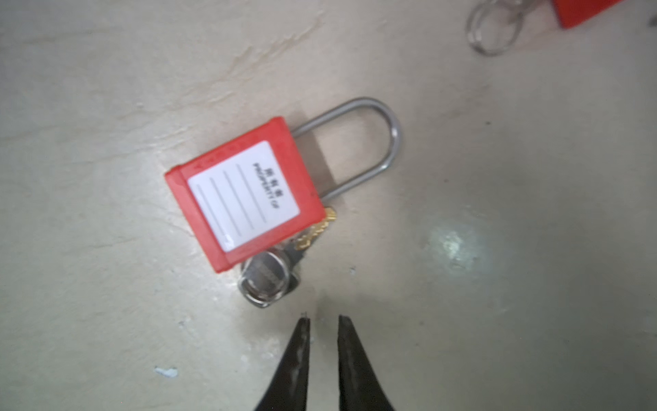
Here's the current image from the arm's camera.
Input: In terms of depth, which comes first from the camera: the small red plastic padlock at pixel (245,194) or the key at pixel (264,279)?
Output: The small red plastic padlock.
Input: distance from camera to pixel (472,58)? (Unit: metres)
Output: Approximately 0.106 m.
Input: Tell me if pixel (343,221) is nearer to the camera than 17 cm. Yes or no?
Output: Yes.
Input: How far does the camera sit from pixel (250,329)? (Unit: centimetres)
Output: Approximately 10.7 cm.
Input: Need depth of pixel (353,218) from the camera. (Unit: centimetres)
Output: Approximately 10.7 cm.
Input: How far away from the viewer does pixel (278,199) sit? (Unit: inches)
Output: Approximately 3.2 in.
